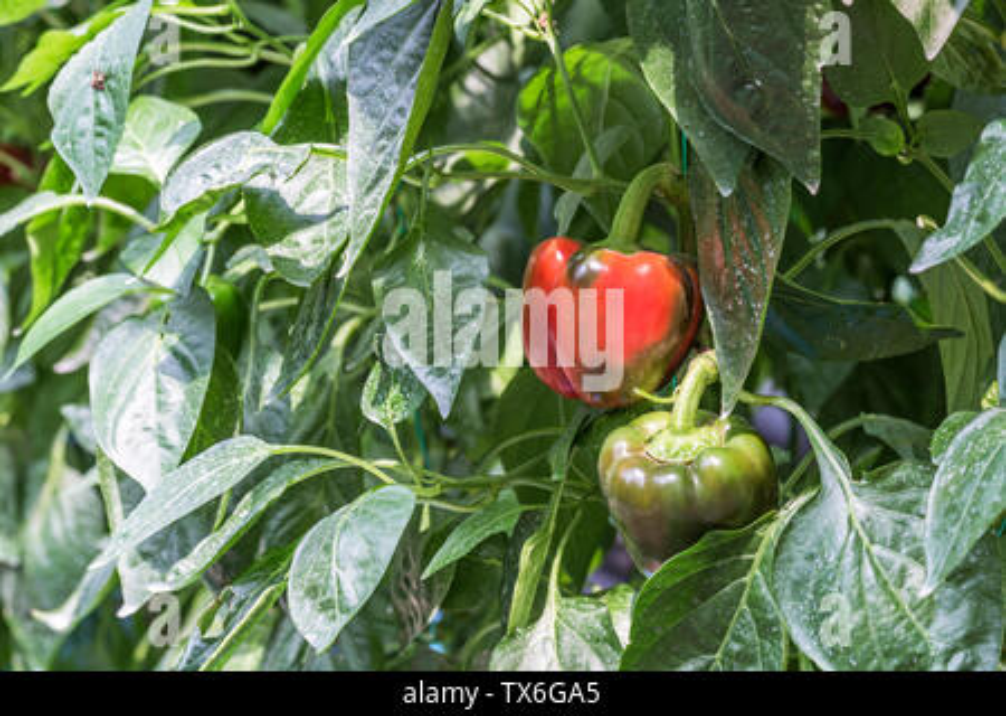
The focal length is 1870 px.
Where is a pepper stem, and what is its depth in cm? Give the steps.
Location: (638, 206)
Edges: (613, 247), (662, 164)
Size in the image = √((662 − 613)² + (247 − 164)²) = 96 px
Real size ≈ 4.4 cm
Distance from the camera = focal length × real size / size in the image = 1870 × 4.4 / 96 = 85.7 cm
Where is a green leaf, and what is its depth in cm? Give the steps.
Location: (879, 576)
Edges: (783, 406), (966, 667)
Size in the image = √((966 − 783)² + (667 − 406)²) = 319 px
Real size ≈ 12.7 cm
Distance from the camera = focal length × real size / size in the image = 1870 × 12.7 / 319 = 74.4 cm
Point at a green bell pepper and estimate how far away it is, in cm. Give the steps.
Location: (685, 473)
Edges: (622, 531), (745, 421)
Size in the image = √((745 − 622)² + (531 − 421)²) = 165 px
Real size ≈ 7.1 cm
Distance from the camera = focal length × real size / size in the image = 1870 × 7.1 / 165 = 80.5 cm
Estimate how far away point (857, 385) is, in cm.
120.4
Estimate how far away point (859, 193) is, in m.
1.18
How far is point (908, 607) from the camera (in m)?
0.73
